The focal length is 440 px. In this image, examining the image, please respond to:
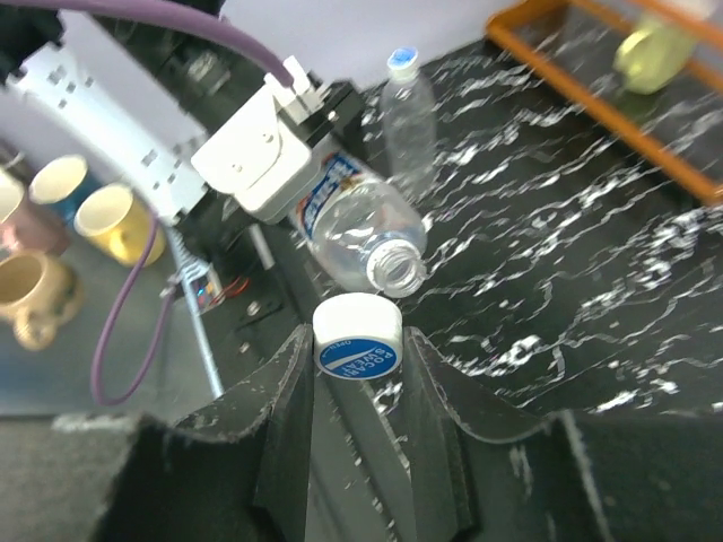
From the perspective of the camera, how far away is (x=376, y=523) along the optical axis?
44.9 cm

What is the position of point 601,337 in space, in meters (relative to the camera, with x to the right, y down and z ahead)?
(0.273, 0.071, 0.509)

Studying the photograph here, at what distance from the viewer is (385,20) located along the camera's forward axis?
2.557ft

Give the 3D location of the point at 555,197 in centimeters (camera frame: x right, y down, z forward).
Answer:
(26.4, -11.0, 61.5)

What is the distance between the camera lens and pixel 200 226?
50.3 cm

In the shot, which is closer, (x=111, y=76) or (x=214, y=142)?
(x=214, y=142)

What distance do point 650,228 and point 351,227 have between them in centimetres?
49.3

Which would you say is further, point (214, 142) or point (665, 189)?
point (665, 189)

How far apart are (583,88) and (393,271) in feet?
2.147

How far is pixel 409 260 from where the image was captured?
23.5cm

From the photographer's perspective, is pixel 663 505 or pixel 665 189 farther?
pixel 665 189

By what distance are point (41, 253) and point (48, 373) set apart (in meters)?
0.165

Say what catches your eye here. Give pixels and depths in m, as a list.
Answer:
- cap [357, 352]: 0.136 m

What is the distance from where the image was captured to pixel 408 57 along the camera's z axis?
48.1 centimetres

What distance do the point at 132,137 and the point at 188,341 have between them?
0.893 ft

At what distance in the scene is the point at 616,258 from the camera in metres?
0.555

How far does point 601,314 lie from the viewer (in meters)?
0.522

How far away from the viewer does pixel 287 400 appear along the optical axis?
8.5cm
